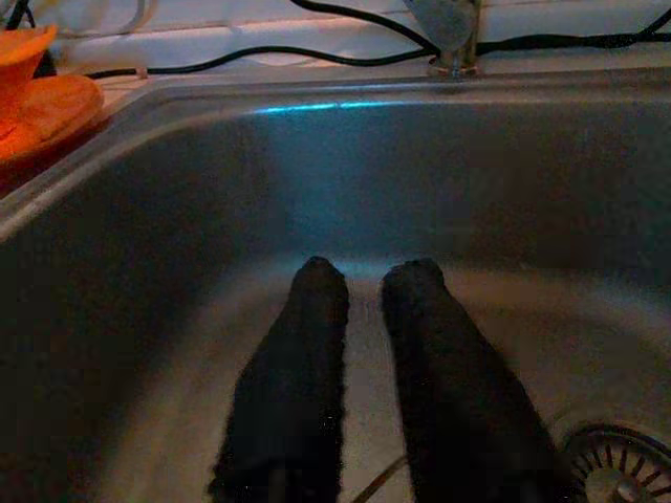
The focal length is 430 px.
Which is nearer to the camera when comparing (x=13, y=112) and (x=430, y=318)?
(x=430, y=318)

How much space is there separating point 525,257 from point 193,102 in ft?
1.01

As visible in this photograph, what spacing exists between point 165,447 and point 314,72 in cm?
32.3

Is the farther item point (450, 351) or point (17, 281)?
point (17, 281)

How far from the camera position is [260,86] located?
350 mm

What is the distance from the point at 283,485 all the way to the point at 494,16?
39.2cm

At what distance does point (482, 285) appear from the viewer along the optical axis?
369 mm

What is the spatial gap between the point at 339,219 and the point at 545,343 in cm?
19.9

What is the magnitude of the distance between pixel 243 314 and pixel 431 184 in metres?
0.20

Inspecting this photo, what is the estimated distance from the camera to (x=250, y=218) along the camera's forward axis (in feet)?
1.18

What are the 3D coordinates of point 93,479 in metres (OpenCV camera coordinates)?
(-0.156, 0.151, 0.269)

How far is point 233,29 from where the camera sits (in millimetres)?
387

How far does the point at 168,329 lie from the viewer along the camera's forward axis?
336 millimetres

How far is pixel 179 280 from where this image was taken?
13.49 inches

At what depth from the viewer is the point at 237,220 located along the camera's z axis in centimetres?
35.7

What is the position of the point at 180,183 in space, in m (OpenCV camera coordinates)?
(-0.117, -0.048, 0.318)

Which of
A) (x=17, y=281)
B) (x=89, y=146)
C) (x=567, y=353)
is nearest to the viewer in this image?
(x=17, y=281)

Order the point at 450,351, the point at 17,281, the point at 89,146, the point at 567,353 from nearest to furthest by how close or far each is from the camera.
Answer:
the point at 450,351
the point at 17,281
the point at 89,146
the point at 567,353

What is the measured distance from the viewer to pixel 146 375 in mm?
315

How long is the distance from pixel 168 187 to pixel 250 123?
0.08 meters

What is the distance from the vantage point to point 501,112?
0.978 ft

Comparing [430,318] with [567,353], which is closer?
[430,318]

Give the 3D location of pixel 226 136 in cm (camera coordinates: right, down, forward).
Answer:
(-8.5, -8.7, 32.9)
